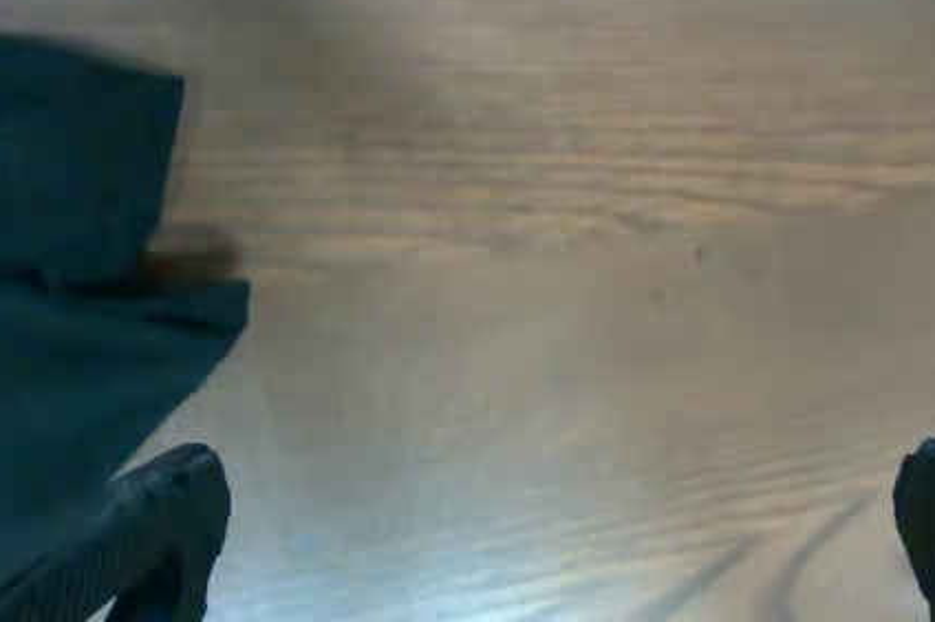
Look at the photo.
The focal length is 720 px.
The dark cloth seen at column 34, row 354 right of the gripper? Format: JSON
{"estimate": false}
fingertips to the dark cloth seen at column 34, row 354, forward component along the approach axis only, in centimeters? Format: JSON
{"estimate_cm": 14.4}
